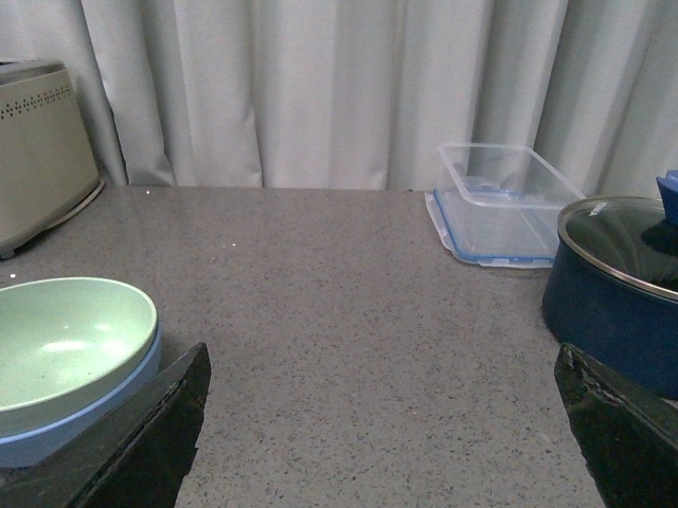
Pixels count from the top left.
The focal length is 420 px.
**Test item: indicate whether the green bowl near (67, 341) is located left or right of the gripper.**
Pretty sure it's left.

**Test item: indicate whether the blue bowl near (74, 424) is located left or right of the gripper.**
Pretty sure it's left.

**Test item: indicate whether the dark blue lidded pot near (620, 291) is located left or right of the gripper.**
Pretty sure it's right.

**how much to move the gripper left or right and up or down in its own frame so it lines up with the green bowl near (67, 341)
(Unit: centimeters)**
Shift 22.1 cm left and 14.9 cm down.

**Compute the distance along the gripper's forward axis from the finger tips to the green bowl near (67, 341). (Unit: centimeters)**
I'd say 17.4 cm.

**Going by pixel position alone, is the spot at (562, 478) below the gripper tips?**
Yes.

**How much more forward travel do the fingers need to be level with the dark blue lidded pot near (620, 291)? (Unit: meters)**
That'd be 0.169 m.

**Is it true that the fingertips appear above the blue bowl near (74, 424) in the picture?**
Yes.

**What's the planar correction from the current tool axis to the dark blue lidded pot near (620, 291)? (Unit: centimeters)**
You'd move 19.0 cm right and 9.8 cm down.

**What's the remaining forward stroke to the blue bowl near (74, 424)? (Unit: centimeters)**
I'd say 7.6 cm.

